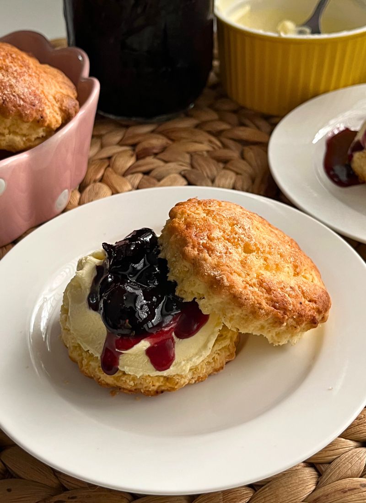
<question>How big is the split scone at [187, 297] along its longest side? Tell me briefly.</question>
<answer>4.1 in or so.</answer>
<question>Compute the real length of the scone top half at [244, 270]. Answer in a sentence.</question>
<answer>It's about 3.0 in long.</answer>
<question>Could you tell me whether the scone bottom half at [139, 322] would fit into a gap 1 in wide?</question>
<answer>No</answer>
